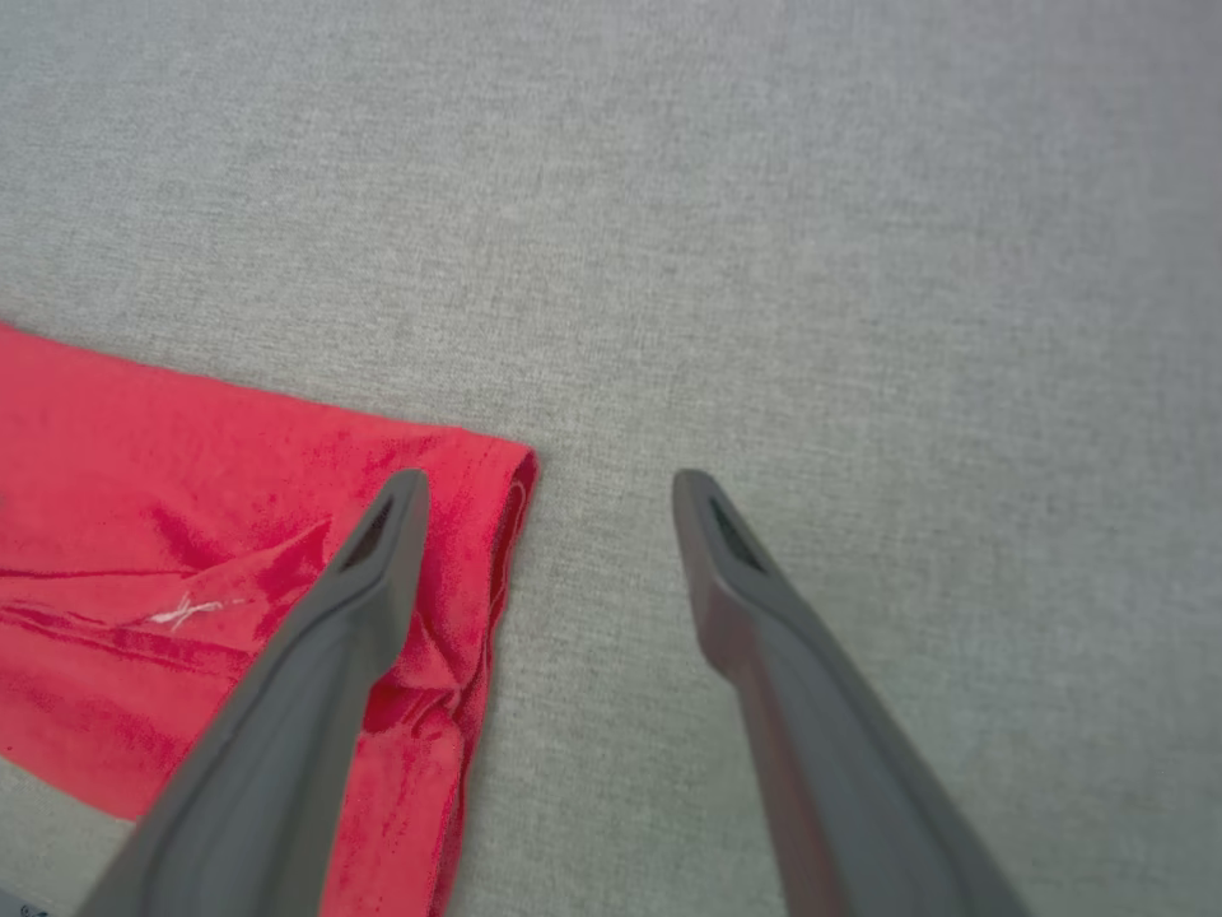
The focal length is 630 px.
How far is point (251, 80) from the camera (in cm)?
23.1
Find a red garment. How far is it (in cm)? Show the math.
Position in the image: (42, 520)
Edge pixels: (34, 772), (142, 366)
Span in the image = √((142 − 34)² + (772 − 366)²) = 420 px
Physical span ≈ 12.6 cm
Distance from the camera = focal length × physical span / span in the image = 630 × 12.6 / 420 = 18.9 cm
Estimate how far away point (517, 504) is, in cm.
17.0
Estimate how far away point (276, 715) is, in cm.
6.6
